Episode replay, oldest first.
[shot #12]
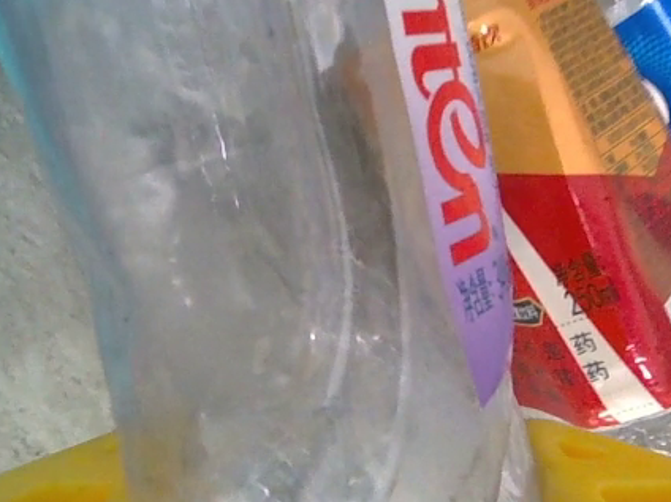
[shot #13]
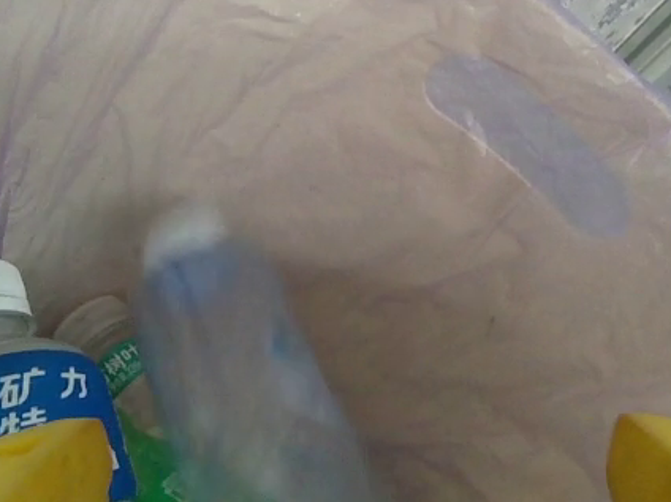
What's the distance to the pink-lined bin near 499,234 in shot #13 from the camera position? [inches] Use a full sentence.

Seen from the camera, the pink-lined bin near 499,234 in shot #13 lies at a depth of 9.5 inches.

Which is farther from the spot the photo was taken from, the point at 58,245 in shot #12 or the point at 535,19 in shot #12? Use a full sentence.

When the point at 58,245 in shot #12 and the point at 535,19 in shot #12 are compared by camera distance, the farther is the point at 58,245 in shot #12.

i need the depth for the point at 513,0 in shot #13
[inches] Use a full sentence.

The distance between the camera and the point at 513,0 in shot #13 comes out to 7.5 inches.

